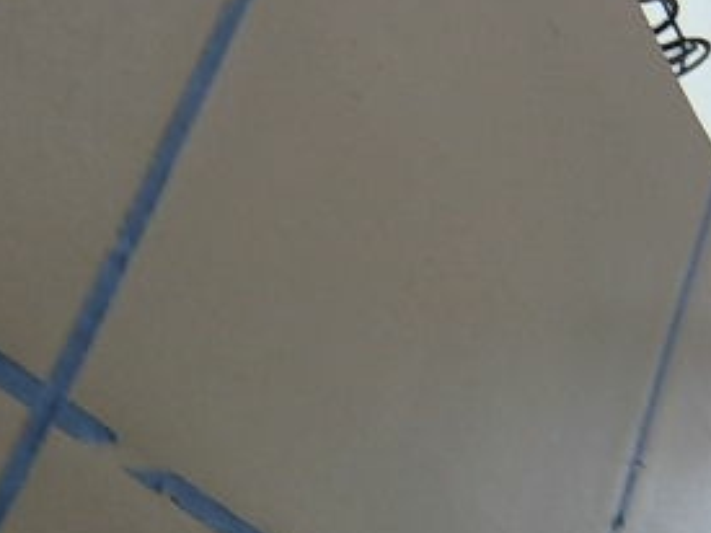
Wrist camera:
How far back from the lens is the spot at pixel (606,516)?
[A] 0.678 m
[B] 0.118 m
[C] 0.211 m
[D] 0.378 m
Answer:
[A]
Is it the case that the spot at pixel (445,327) is closer to the camera than the spot at pixel (14,190)?
[A] Yes
[B] No
Answer:
[B]
Check whether the spot at pixel (91,280) lies at a greater depth than the spot at pixel (402,448).
[A] Yes
[B] No
Answer:
[B]
Give me the range from the camera to the spot at pixel (391,71).
[A] 0.529 m
[B] 1.063 m
Answer:
[A]
Depth to the spot at pixel (508,402), please.
[A] 0.174 m
[B] 0.323 m
[C] 0.597 m
[D] 0.094 m
Answer:
[C]
Could you work out the distance between the spot at pixel (445,327) and the spot at pixel (391,71)?
[A] 0.117 m
[B] 0.175 m
Answer:
[A]
What's the as-the-crow-flies distance from the spot at pixel (606,516) to the spot at pixel (91,280)?
[A] 0.139 m
[B] 0.083 m
[C] 0.390 m
[D] 0.233 m
Answer:
[C]
